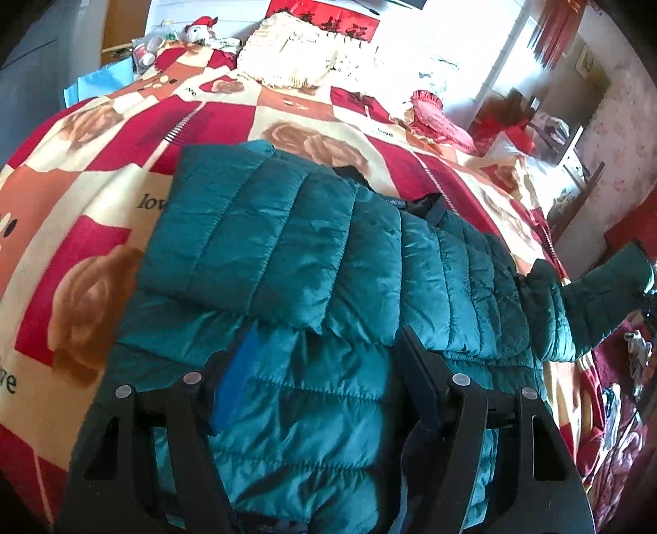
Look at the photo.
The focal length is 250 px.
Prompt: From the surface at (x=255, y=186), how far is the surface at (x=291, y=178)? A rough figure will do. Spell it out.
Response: four centimetres

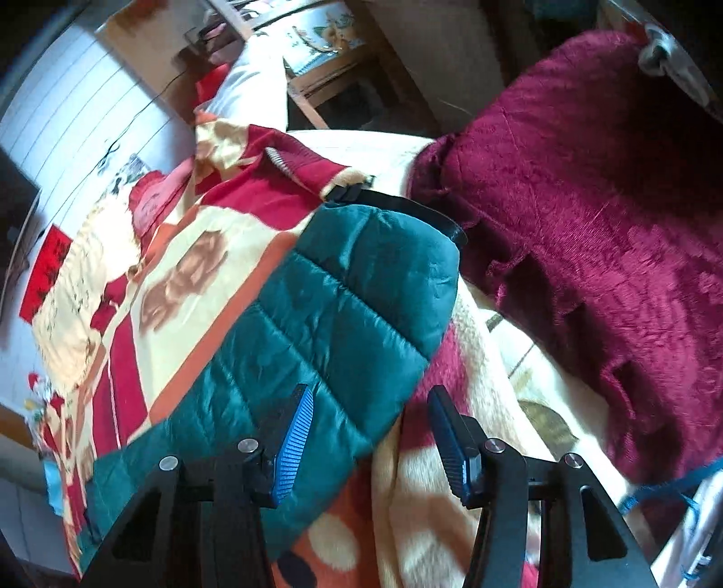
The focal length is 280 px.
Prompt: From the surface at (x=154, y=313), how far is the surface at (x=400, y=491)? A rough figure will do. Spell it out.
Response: thirty-nine centimetres

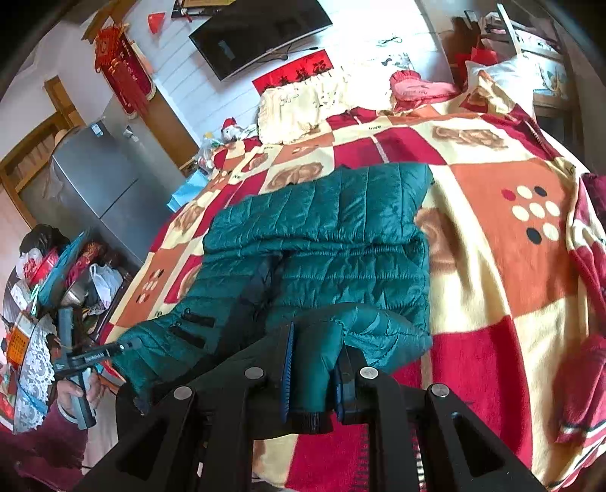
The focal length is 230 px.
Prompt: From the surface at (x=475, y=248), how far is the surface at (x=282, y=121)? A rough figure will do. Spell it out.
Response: one hundred fourteen centimetres

